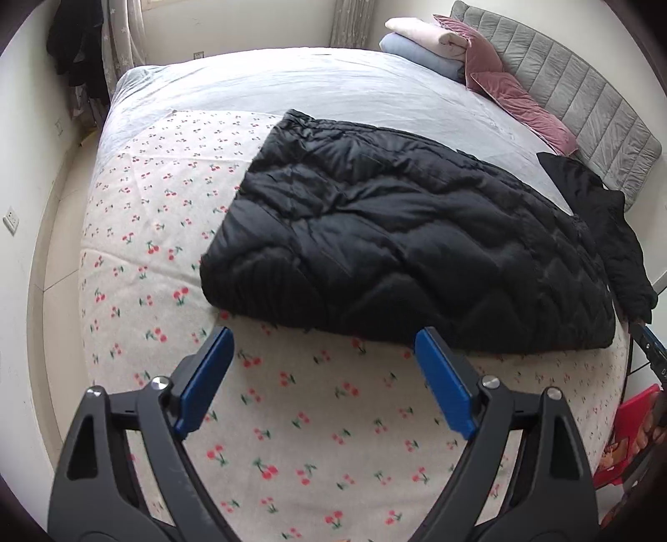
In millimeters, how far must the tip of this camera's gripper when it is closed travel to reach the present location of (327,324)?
59

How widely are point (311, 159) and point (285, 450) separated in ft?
0.896

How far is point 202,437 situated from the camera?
0.146m

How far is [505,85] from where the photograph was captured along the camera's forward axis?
91.6 centimetres

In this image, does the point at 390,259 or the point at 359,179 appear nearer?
the point at 390,259

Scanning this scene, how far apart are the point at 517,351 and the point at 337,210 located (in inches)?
9.29

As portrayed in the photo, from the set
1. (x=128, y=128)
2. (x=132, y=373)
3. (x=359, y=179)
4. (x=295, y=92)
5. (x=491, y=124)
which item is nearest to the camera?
(x=132, y=373)

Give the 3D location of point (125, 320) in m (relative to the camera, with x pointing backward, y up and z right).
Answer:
(-0.178, -0.052, -0.183)

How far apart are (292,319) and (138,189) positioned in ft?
0.956

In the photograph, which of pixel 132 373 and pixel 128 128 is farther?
pixel 128 128

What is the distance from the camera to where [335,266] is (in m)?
0.183

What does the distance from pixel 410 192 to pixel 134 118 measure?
65.0 cm

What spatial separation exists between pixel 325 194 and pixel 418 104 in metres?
0.631

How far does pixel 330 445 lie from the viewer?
161 millimetres

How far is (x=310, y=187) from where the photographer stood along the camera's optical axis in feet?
0.769

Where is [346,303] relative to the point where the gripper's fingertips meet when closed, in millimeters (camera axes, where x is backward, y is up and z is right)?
(-51, 7, 16)

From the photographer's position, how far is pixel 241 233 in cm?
18.7

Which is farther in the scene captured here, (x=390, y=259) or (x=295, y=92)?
(x=295, y=92)

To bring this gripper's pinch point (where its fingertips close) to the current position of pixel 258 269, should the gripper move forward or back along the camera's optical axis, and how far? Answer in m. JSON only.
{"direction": "forward", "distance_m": 0.046}

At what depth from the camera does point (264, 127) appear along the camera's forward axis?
40.9 centimetres

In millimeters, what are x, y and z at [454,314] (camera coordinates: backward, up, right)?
(-190, -42, 108)

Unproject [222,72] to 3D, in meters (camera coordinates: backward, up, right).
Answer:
(-0.638, 0.656, -0.348)

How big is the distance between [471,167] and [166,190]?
0.408 m

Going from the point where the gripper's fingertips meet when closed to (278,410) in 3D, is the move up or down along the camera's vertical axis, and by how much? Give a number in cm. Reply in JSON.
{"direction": "down", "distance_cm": 7.8}

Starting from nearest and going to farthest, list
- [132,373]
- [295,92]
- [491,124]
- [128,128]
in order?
1. [132,373]
2. [128,128]
3. [295,92]
4. [491,124]

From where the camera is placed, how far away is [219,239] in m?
0.187

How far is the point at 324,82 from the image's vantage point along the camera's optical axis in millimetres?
612
